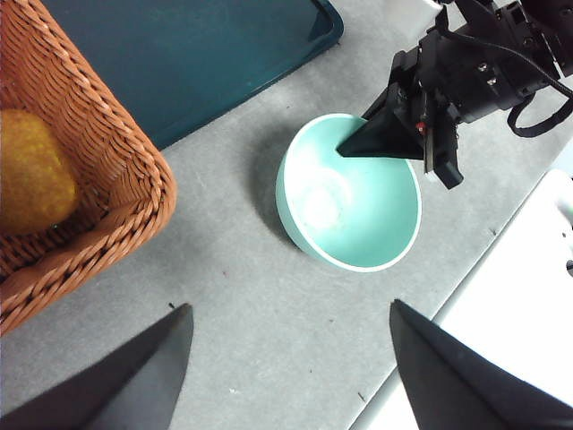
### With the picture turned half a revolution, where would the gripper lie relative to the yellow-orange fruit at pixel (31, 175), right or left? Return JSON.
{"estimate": "left"}

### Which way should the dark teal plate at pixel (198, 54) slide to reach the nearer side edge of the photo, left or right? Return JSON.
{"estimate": "left"}

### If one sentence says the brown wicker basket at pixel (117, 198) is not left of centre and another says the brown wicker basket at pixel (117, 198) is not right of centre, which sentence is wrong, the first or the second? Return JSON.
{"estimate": "the first"}

